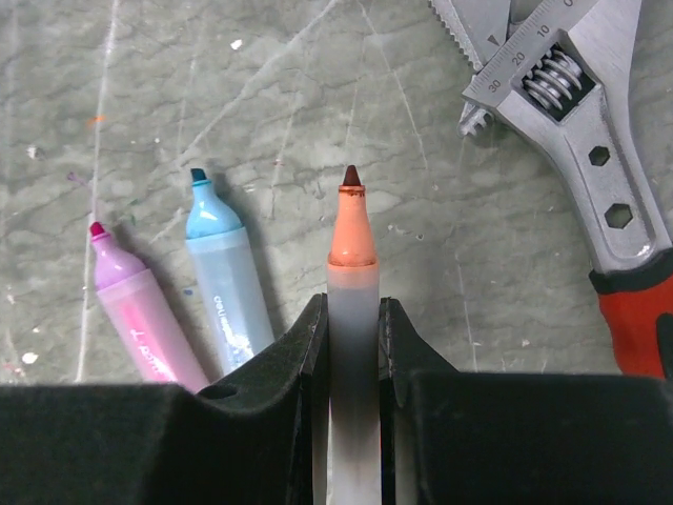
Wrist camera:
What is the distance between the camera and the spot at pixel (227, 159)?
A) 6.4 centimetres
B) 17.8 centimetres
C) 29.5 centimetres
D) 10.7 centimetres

B

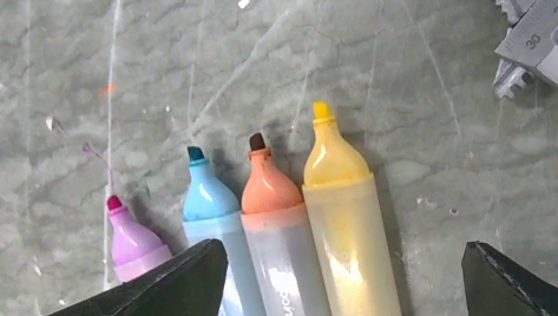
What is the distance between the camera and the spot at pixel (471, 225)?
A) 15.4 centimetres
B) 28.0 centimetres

A

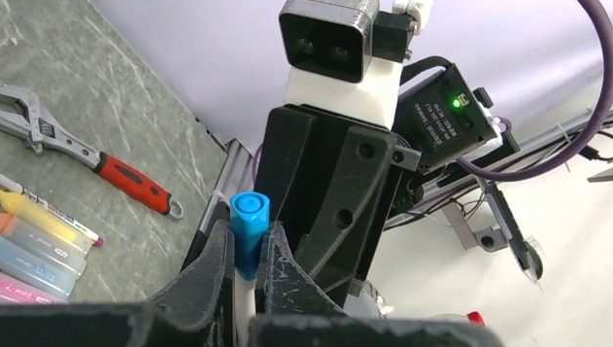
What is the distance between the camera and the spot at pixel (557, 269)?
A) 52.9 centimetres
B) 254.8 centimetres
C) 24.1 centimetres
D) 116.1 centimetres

D

